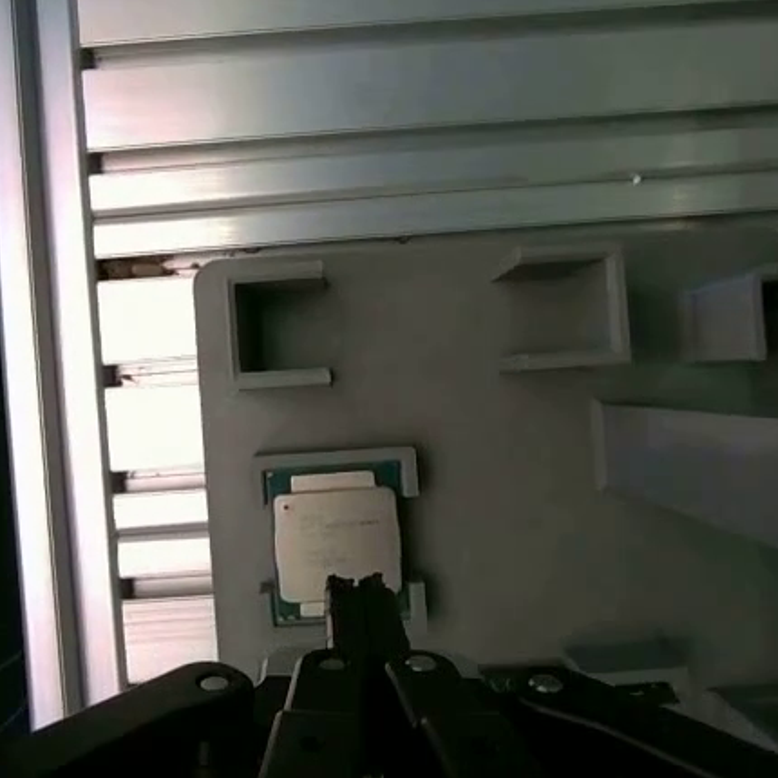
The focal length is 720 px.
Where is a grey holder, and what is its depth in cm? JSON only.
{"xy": [569, 288], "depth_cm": 25.7}
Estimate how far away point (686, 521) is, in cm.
26.0
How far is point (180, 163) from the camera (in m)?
0.269
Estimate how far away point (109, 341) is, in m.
0.267
